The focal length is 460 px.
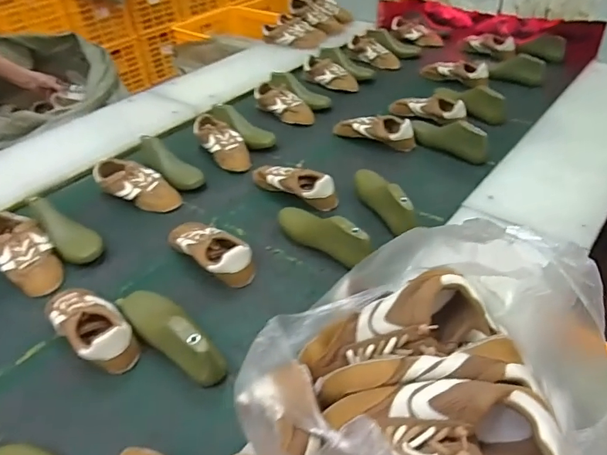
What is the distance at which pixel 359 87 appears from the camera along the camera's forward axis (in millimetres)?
1540

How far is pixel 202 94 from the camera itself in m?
1.489

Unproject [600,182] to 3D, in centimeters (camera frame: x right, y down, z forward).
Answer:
(61.5, -9.3, 93.4)

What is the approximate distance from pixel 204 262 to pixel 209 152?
475 mm

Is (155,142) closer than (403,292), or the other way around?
(403,292)

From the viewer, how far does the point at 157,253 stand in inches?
38.44

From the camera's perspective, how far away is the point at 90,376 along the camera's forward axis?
74.5cm

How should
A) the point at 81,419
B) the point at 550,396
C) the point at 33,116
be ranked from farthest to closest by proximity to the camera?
the point at 33,116 → the point at 81,419 → the point at 550,396

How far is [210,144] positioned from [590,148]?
0.903 meters

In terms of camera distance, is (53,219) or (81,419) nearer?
(81,419)

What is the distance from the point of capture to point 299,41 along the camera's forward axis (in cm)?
174.8

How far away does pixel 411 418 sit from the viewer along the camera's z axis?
17.24 inches

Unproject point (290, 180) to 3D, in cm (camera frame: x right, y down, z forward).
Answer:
(-2.8, -10.6, 104.5)

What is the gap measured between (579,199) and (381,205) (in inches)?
15.37

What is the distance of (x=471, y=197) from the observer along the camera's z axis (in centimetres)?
100.1

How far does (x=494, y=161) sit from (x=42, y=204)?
1046mm

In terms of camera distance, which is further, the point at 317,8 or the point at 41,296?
the point at 317,8

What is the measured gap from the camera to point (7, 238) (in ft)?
3.128

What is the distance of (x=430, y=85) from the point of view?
1.528m

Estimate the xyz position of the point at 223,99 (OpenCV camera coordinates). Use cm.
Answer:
(-25.0, -40.0, 146.0)

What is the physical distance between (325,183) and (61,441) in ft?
2.146

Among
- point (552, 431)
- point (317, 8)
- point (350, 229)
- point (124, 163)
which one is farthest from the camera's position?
point (317, 8)

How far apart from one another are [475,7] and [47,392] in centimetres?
174.2
